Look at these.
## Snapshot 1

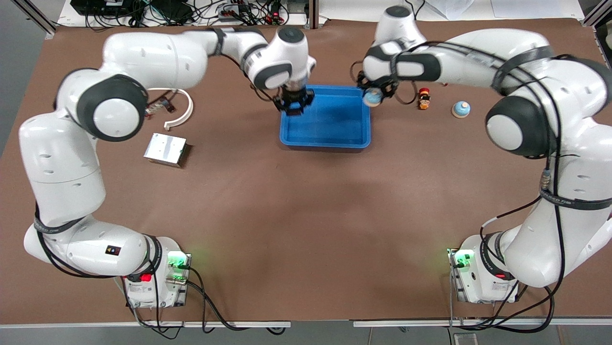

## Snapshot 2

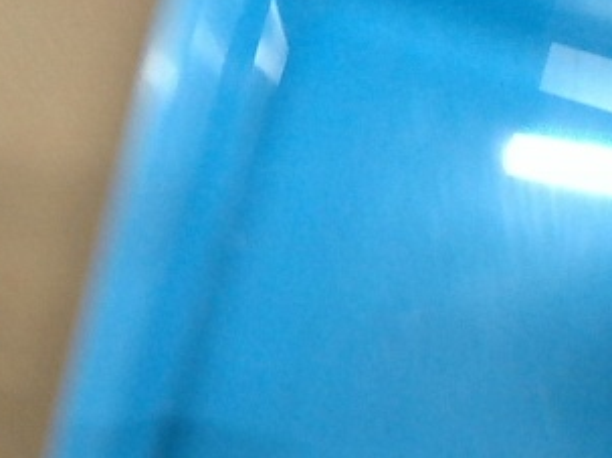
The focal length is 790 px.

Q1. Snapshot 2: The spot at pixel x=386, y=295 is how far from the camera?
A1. 224mm

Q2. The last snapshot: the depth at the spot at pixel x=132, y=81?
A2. 223mm

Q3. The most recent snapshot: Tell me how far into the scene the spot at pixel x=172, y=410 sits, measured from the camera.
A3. 224mm

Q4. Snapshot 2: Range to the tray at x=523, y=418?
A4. 225mm

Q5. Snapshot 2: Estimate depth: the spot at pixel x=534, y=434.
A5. 226mm

